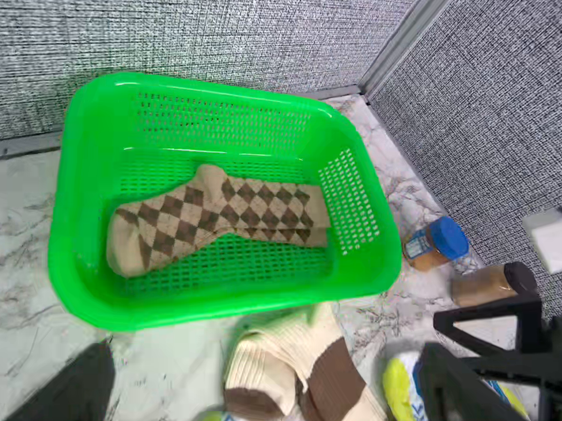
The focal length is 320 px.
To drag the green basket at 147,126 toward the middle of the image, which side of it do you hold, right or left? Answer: right
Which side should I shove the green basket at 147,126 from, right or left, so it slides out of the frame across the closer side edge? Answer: right
